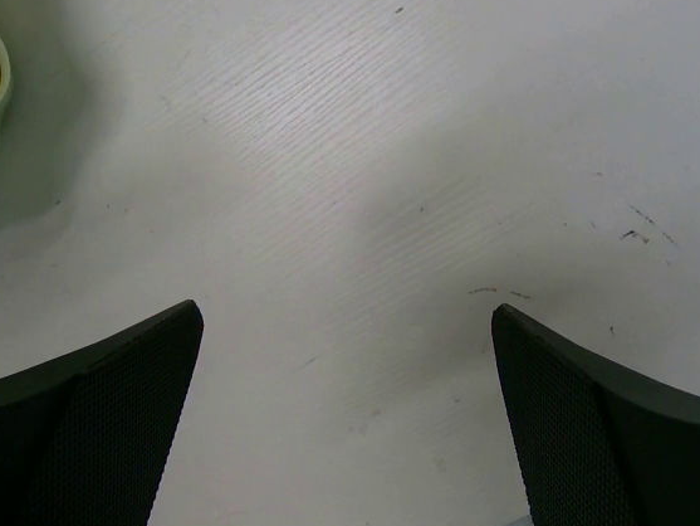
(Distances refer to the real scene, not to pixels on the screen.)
How far does the spot at pixel (x=43, y=48) sit from the spot at pixel (x=634, y=264)? Reply in plain English. The distance separating the spot at pixel (x=634, y=264) and the spot at pixel (x=43, y=48) is roughly 0.368 m.
Compute the depth of the spot at pixel (x=172, y=38) in camera coordinates. Reply in plain English. The estimated depth of the spot at pixel (x=172, y=38) from the camera is 0.285 m.
I want to know how far the spot at pixel (x=401, y=282) is from the camera. Reply in plain English. The spot at pixel (x=401, y=282) is at a depth of 0.290 m.
Let me know the depth of the spot at pixel (x=634, y=264). Reply in plain English. In this image, the depth of the spot at pixel (x=634, y=264) is roughly 0.266 m.
is the spot at pixel (x=542, y=238) closer than 0.21 m to the camera Nope.
